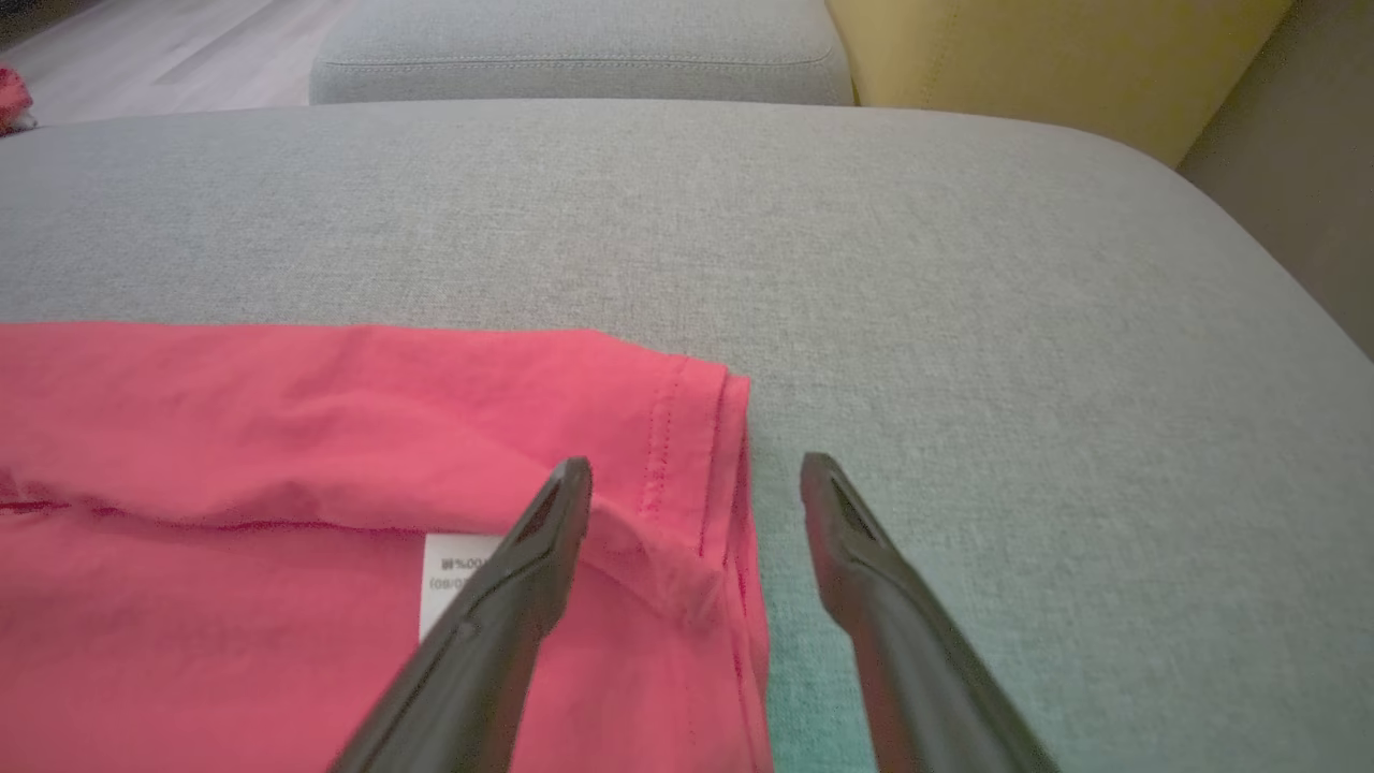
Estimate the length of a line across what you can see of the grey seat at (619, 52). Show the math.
Physical span: about 51.2 cm
Opposite edges: (320, 52), (844, 52)
Apparent span = 844 - 320 = 524 px
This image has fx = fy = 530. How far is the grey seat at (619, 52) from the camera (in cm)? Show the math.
Depth = focal length * physical span / apparent span = 530 * 51.2 / 524 = 51.8 cm
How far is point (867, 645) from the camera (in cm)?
7.5
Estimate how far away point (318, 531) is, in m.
0.139
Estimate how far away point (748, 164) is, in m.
0.273
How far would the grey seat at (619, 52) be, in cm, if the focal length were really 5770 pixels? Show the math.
Depth = focal length * physical span / apparent span = 5770 * 51.2 / 524 = 563.8 cm
